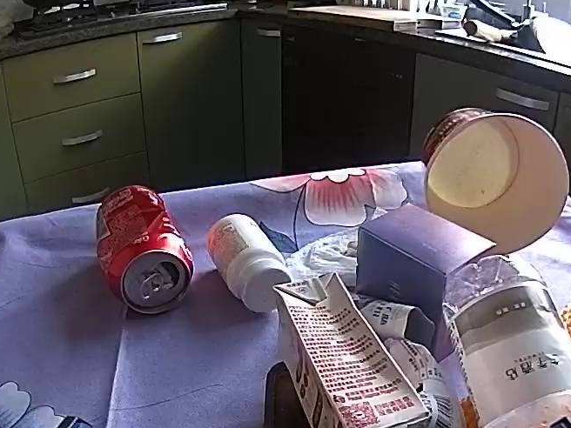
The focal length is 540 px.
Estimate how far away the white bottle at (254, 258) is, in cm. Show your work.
True size ≈ 4.4 cm
Edges: (225, 281), (273, 244)
Size in the image = sqrt((273 - 225)^2 + (281 - 244)^2) = 61 px
Depth = focal length * true size / size in the image = 540 * 4.4 / 61 = 39.0 cm
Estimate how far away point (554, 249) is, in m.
0.49
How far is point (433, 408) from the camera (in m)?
0.25
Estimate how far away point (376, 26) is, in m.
1.24
